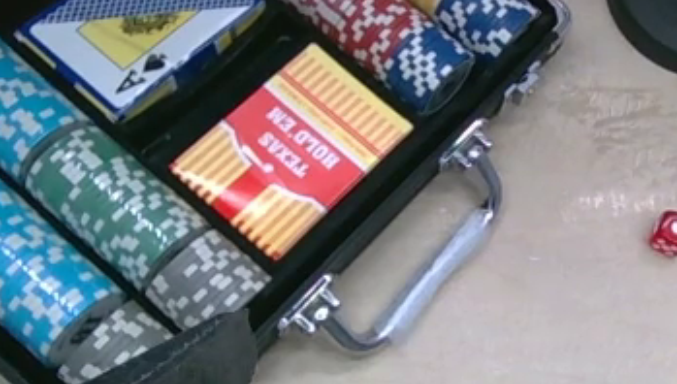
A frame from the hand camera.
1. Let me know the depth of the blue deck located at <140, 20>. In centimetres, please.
42.5 centimetres
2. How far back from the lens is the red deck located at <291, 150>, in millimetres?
399 millimetres
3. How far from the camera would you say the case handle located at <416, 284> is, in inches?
15.4 inches
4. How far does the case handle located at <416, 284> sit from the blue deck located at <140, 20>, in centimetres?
18.0 centimetres
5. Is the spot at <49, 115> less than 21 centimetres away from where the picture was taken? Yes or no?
no
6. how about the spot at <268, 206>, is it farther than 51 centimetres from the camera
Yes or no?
no
